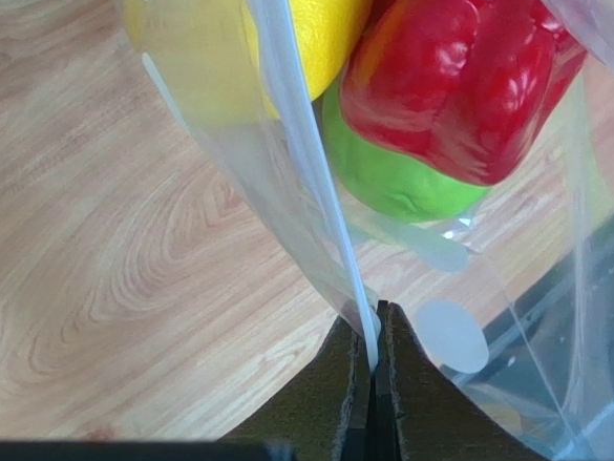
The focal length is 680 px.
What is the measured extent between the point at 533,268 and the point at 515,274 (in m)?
0.015

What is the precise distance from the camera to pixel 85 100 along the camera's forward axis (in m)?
0.263

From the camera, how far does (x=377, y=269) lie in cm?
35.7

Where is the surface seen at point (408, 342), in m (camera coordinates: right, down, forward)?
(0.018, 0.019, 0.117)

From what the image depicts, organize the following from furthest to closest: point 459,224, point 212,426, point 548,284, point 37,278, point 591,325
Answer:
point 591,325 → point 548,284 → point 459,224 → point 212,426 → point 37,278

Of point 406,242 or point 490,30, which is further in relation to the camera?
point 406,242

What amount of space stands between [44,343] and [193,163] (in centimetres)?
9.6

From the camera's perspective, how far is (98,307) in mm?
295

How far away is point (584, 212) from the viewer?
41.7 cm

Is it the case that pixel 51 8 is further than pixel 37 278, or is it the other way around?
pixel 37 278

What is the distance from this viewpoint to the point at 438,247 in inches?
14.60

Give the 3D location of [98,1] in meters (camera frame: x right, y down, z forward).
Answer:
(-0.074, -0.082, 0.252)

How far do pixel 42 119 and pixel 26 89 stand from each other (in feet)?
0.038

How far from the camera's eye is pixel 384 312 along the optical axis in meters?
0.136

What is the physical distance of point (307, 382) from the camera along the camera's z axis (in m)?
0.099

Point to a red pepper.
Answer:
(461, 47)

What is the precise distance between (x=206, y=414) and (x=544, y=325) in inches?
9.04

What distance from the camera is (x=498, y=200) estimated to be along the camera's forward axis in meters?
0.378
